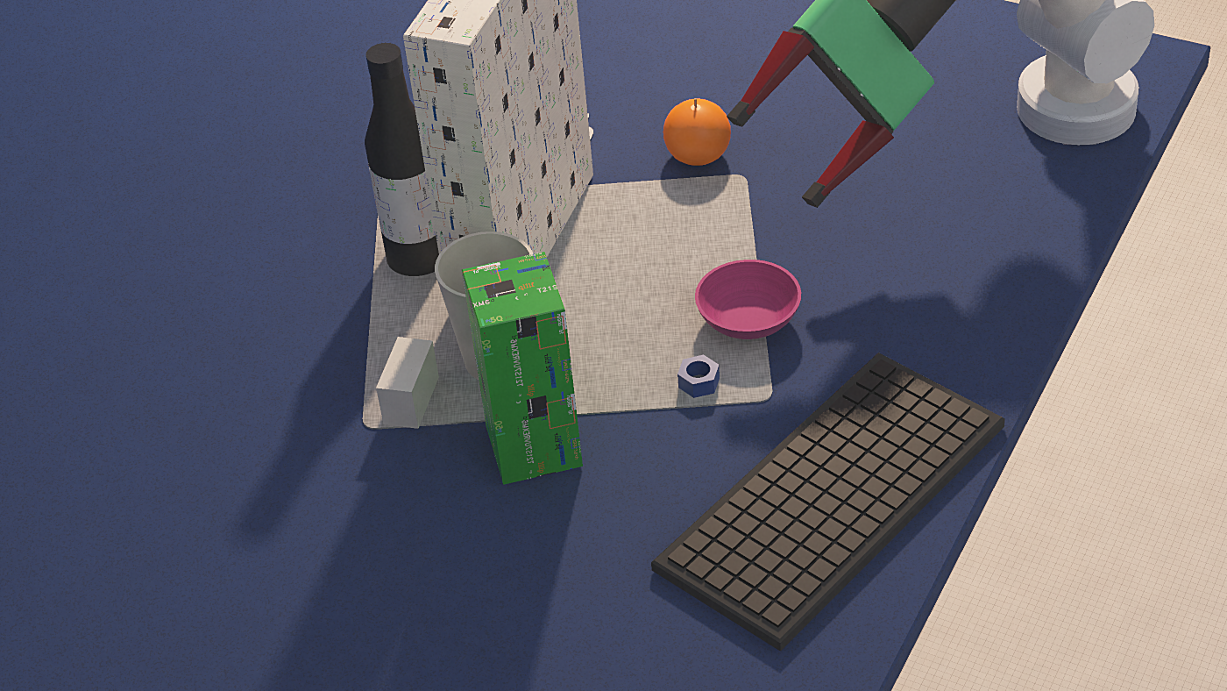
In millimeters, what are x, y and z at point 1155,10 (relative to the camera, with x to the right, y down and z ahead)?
(920, -569, 3654)

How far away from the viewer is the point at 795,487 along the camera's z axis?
1.744 meters

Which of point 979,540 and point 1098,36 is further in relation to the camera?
point 979,540

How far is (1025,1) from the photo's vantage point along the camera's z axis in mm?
2022

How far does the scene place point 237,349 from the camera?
76.13 inches

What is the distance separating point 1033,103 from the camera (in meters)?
2.057

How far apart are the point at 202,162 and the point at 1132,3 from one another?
0.907 meters

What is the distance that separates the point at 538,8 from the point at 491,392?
1.162 ft

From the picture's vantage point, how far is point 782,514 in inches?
67.91

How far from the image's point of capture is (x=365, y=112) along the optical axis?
217.4 centimetres

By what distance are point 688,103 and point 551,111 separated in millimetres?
180

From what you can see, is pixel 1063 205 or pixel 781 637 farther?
pixel 1063 205

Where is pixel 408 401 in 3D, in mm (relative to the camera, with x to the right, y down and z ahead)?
(-173, 47, 1822)

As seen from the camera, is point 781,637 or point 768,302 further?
point 768,302

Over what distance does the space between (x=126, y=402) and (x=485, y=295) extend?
396 millimetres

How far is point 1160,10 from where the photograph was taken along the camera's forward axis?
11.978 ft

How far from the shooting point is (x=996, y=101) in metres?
2.118
